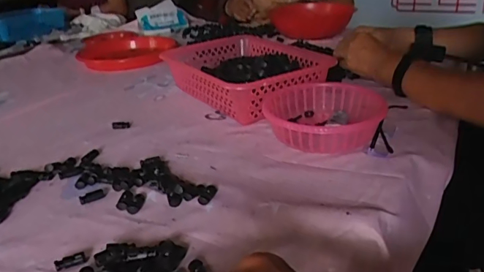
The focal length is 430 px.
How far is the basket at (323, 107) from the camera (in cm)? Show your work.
Edges: (262, 111), (388, 111)
Physical size ~ 18.6 cm
Size in pixels = 388 - 262 = 126 px
Distance from the camera = focal length * physical size / size in pixels = 430 * 18.6 / 126 = 63.5 cm
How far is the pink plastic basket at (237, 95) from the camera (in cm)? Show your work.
Edges: (160, 55), (335, 63)
Physical size ~ 32.4 cm
Size in pixels = sqrt((335 - 160)**2 + (63 - 55)**2) = 175 px
Distance from the camera = focal length * physical size / size in pixels = 430 * 32.4 / 175 = 79.6 cm
